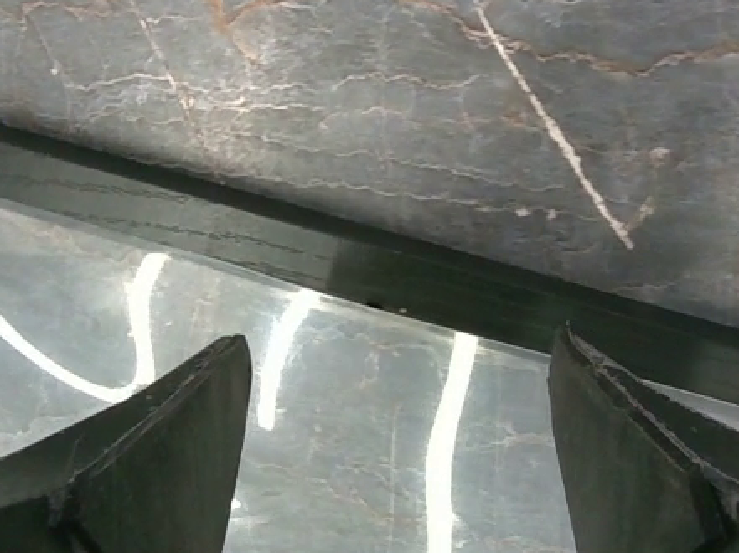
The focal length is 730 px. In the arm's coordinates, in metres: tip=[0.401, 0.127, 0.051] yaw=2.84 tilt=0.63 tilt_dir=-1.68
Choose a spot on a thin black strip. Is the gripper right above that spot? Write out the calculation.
Thin black strip: pixel (485, 299)
Spot straight below the gripper: (420, 292)
Error right in the image ≈ 0.016 m
Error up in the image ≈ -0.001 m
Image right, in the arm's axes = (cos(yaw), sin(yaw)) = (cos(2.84), sin(2.84)) = (-0.955, 0.297)
Image up, in the arm's axes = (-sin(yaw), cos(yaw)) = (-0.297, -0.955)
Move = error right · image right + error up · image up = 0.016 · (-0.955, 0.297) + (-0.001) · (-0.297, -0.955) = (-0.015, 0.006) m
New position = tip + move = (0.401, 0.127) + (-0.015, 0.006) = (0.386, 0.133) m
Length of the move = √((-0.015)² + 0.006²) = 0.016 m
Lined up (within 0.02 m)? 0.016 < 0.02, so yes
